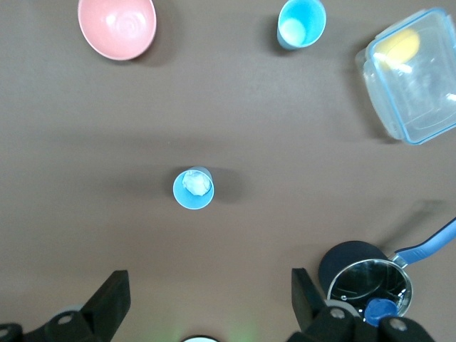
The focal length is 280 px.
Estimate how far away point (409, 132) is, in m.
0.507
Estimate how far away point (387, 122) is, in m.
0.517
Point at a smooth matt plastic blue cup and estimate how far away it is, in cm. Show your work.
Position in the image: (301, 24)
Edges: (278, 24), (325, 24)
Size in the image = 325 - 278 = 47 px
Real size: about 8.6 cm
Depth = focal length * real size / size in the image = 280 * 8.6 / 47 = 51.2 cm
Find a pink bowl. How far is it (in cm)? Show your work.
Position in the image: (119, 28)
Edges: (81, 30), (155, 30)
Size in the image = 155 - 81 = 74 px
Real size: about 13.0 cm
Depth = focal length * real size / size in the image = 280 * 13.0 / 74 = 49.2 cm
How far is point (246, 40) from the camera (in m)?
0.524
